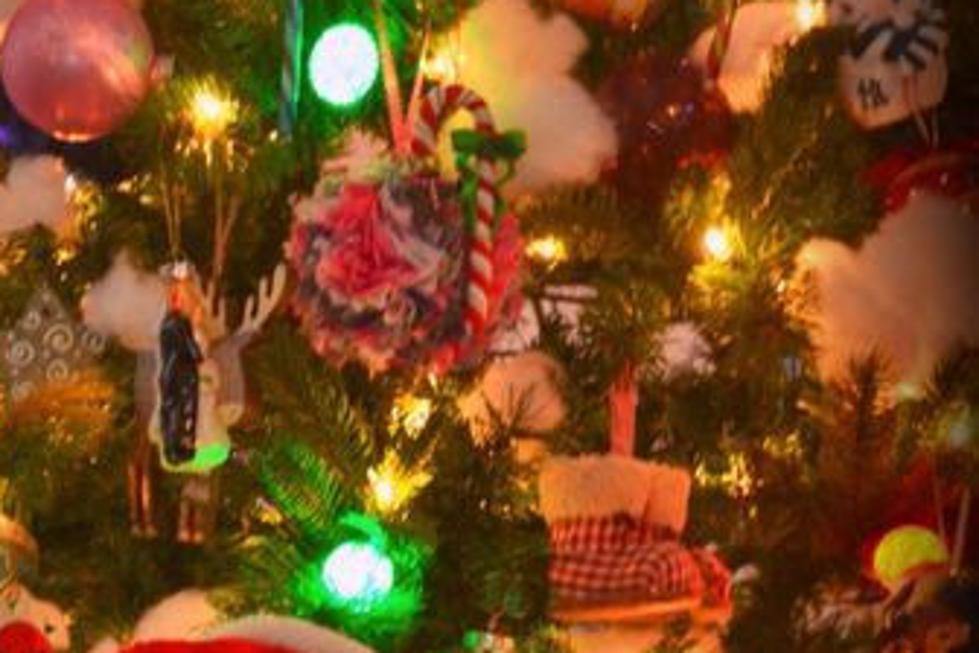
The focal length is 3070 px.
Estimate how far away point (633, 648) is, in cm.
170.5
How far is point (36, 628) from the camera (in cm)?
172.0
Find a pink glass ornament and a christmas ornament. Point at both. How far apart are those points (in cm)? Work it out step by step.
Pink glass ornament: at (77, 48), depth ≈ 168.6 cm
Christmas ornament: at (409, 246), depth ≈ 164.4 cm
Offset across the image ≈ 21.4 cm
Depth offset = 168.6 - 164.4 = 4.2 cm
Total distance = sqrt(offset across the image^2 + depth offset^2) = sqrt(21.4^2 + 4.2^2) = 21.8 cm
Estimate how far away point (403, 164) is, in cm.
165.8
